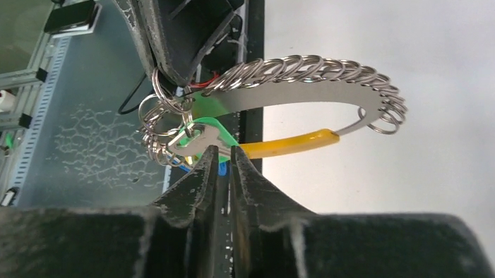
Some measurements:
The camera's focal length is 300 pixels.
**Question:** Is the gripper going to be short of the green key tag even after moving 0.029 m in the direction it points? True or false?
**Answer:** False

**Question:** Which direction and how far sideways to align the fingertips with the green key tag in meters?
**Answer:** 0.006 m to the left

